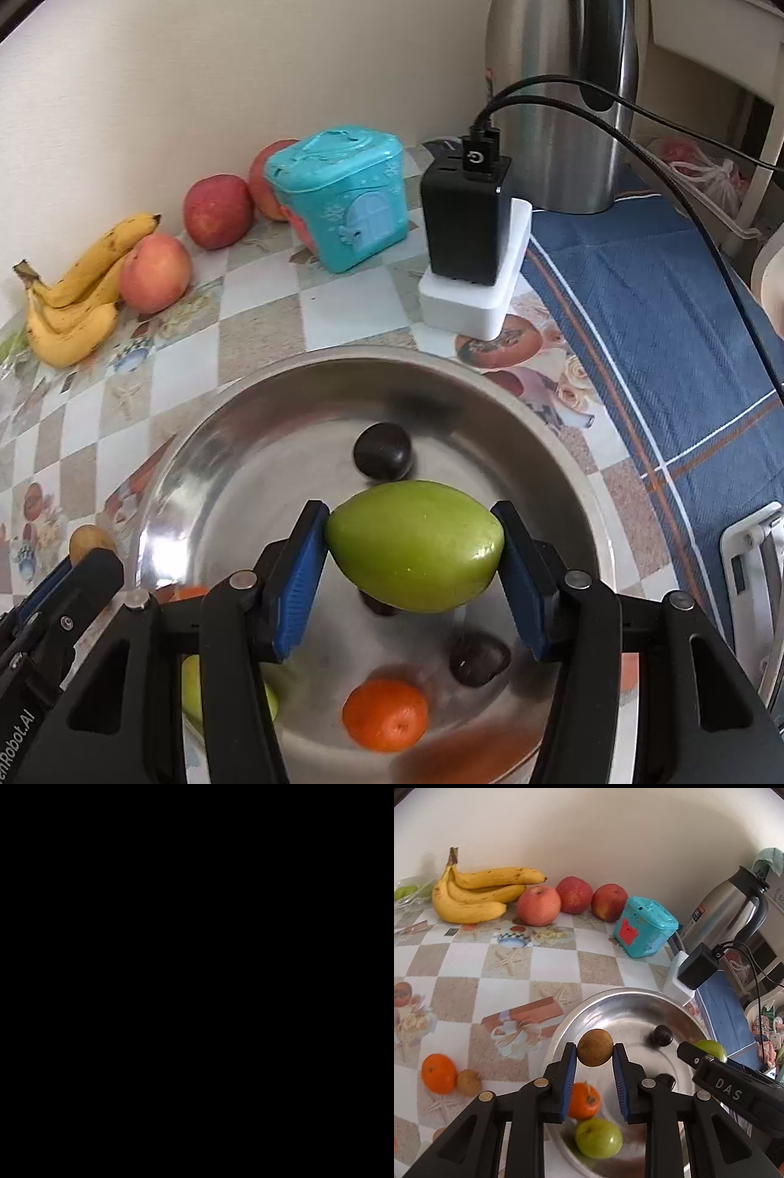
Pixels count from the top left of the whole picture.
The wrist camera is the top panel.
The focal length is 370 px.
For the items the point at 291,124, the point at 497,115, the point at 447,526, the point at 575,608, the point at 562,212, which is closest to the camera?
the point at 575,608

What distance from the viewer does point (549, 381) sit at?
0.191m

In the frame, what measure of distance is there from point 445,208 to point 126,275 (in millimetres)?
272

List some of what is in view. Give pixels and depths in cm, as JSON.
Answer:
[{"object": "large green fruit", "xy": [415, 547], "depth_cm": 8.6}, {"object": "bowl", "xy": [523, 414], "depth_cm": 15.1}]

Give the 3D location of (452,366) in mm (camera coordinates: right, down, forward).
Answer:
(28, -12, 167)

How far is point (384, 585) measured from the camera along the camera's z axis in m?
0.090

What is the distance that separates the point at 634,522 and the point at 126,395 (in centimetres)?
35.4

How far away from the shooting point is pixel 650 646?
0.053m

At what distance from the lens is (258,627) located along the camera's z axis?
0.202ft

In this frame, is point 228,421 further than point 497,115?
No

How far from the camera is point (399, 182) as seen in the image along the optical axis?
219 mm

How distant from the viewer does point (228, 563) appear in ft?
0.561

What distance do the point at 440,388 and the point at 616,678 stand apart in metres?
0.142

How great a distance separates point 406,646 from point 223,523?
117 millimetres

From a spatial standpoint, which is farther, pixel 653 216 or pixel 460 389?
pixel 653 216

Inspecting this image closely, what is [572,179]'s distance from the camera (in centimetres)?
23.8

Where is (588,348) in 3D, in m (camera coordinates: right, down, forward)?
(0.115, -0.027, 0.196)

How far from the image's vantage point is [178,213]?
339 mm
